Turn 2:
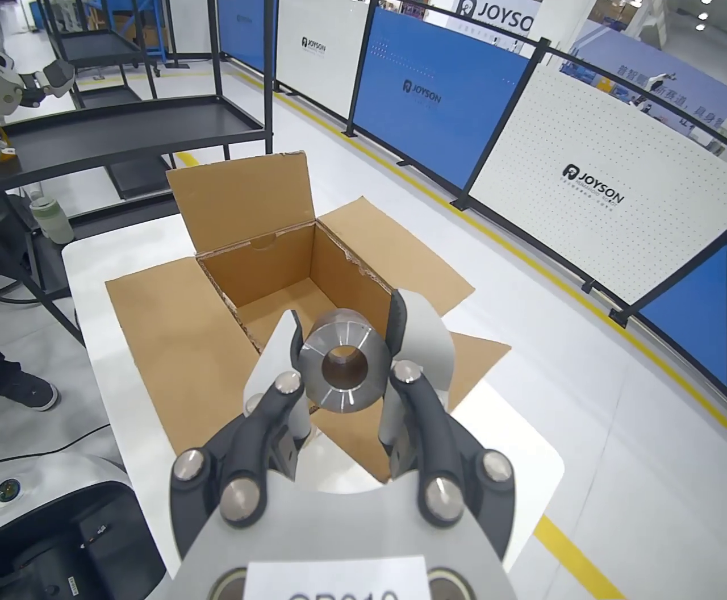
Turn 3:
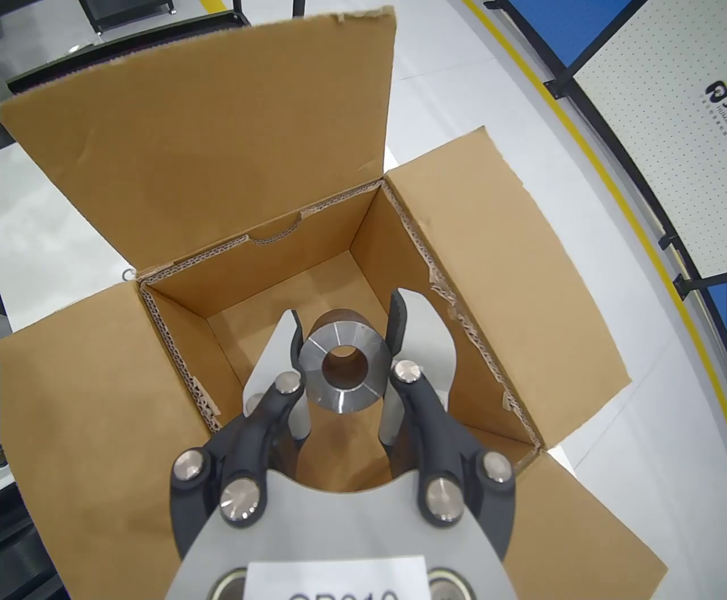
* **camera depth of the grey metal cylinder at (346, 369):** 12.3 cm
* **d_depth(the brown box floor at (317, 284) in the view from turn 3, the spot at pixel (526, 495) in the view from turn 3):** 16.5 cm
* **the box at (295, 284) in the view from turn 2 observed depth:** 61.8 cm
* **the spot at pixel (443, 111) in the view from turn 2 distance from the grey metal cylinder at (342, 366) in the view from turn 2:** 268.6 cm
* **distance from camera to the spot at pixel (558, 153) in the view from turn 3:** 150.8 cm
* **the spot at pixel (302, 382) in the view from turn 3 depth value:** 9.1 cm
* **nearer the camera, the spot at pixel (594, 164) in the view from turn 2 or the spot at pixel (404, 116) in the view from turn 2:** the spot at pixel (594, 164) in the view from turn 2
